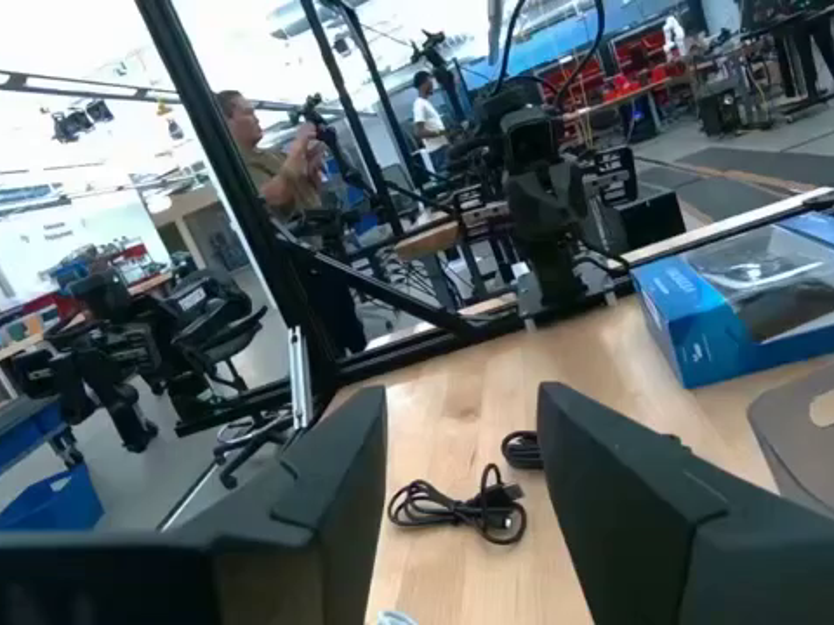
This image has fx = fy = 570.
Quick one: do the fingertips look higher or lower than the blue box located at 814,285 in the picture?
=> lower
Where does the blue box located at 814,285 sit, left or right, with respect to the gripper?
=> right
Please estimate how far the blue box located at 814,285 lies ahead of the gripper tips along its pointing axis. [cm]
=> 32.3
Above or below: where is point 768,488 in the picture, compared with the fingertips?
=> below
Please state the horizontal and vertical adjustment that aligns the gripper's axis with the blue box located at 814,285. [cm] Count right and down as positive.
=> (30.0, 7.7)
